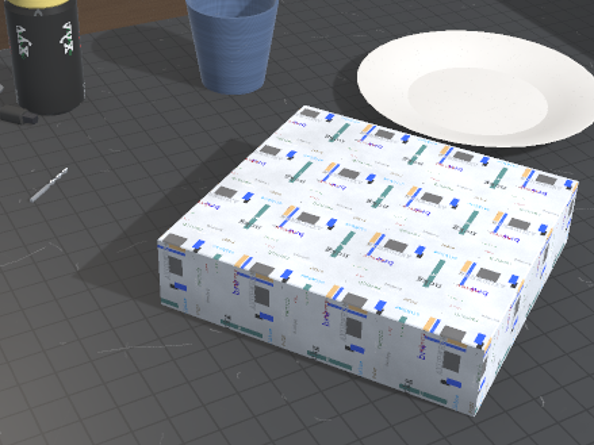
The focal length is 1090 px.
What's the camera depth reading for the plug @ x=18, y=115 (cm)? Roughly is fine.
103 centimeters

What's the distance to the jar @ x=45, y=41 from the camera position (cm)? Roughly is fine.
101 centimeters

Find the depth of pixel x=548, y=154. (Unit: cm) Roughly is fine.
102 centimeters

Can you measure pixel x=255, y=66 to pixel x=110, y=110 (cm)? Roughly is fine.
15 centimeters

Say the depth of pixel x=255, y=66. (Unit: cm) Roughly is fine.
109 centimeters

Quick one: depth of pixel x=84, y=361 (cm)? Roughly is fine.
78 centimeters

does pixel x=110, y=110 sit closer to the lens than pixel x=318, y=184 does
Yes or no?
No

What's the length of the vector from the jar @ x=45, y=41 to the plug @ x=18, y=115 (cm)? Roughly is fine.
8 centimeters

